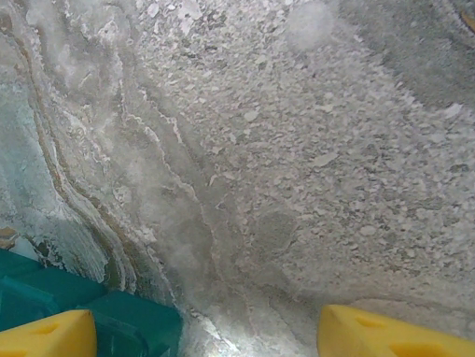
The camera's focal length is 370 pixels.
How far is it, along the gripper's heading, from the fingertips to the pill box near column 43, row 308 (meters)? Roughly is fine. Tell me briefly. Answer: 0.01 metres in the pointing direction.
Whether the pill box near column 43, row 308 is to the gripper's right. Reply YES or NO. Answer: NO
